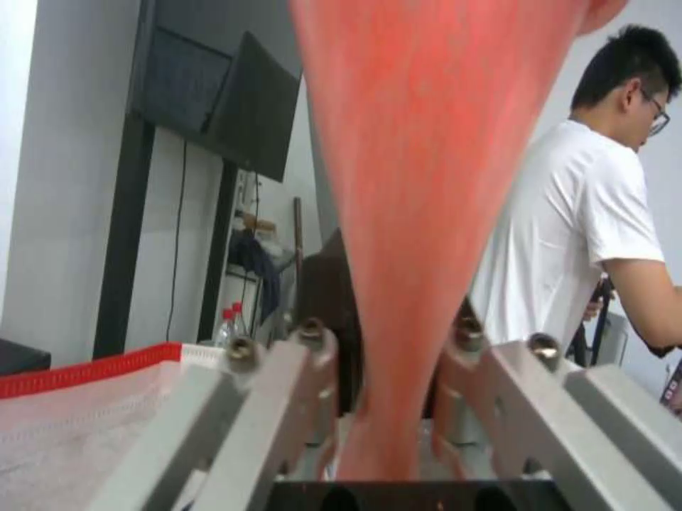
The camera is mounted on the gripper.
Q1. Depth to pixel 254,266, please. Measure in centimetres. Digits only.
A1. 153.7

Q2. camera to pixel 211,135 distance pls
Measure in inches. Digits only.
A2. 26.8

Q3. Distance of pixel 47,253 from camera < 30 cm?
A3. No.

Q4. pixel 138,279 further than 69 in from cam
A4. No.

